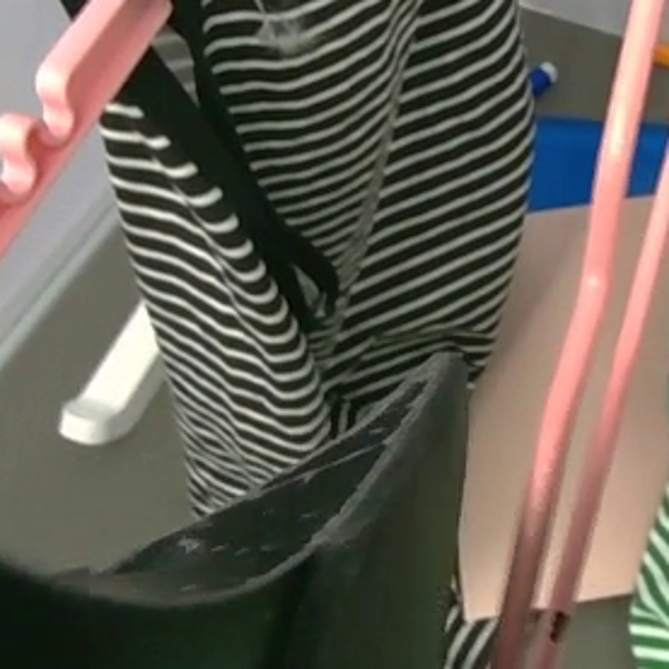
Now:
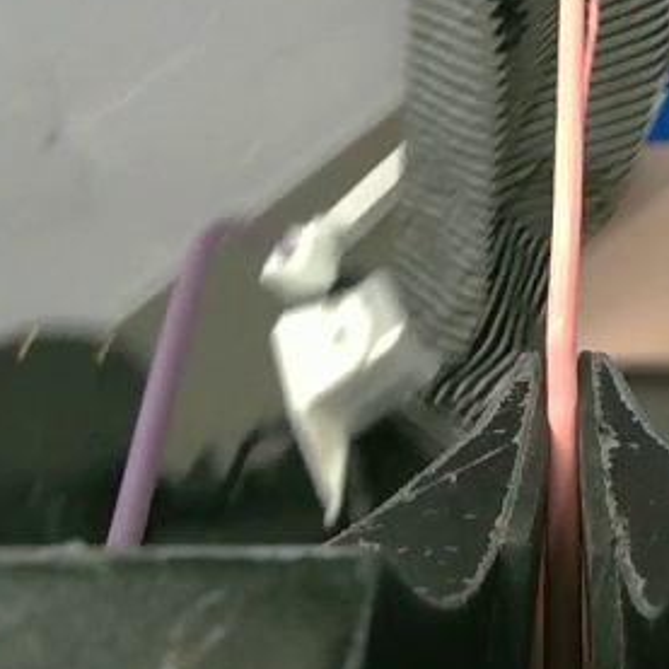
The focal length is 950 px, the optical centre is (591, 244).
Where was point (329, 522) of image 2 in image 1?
out of view
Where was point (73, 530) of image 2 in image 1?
out of view
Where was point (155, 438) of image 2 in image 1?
out of view
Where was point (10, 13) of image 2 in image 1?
out of view
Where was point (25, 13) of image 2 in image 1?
out of view
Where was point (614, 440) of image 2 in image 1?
on the gripper
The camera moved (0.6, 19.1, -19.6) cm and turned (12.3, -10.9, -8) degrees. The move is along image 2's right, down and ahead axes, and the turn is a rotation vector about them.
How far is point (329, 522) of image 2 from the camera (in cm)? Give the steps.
Same point in image 1: out of view, so can't triangulate
Depth ≈ 33.1 cm
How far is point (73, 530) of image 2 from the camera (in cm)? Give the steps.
Same point in image 1: out of view, so can't triangulate
Depth ≈ 27.1 cm
